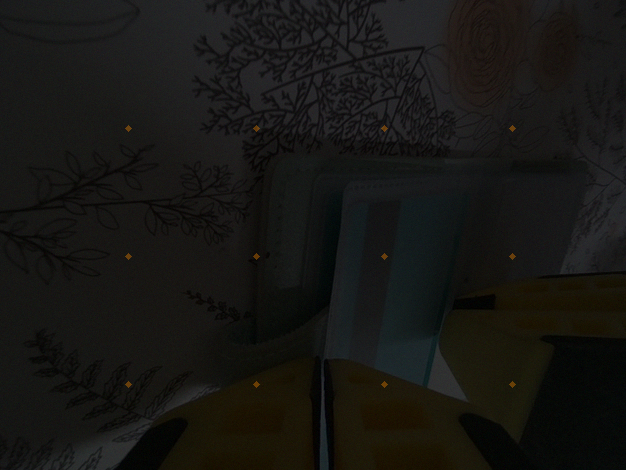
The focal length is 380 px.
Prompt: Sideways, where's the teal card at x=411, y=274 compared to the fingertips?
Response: 1.1 in to the right

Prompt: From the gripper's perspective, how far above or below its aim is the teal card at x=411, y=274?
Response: 0.4 in up

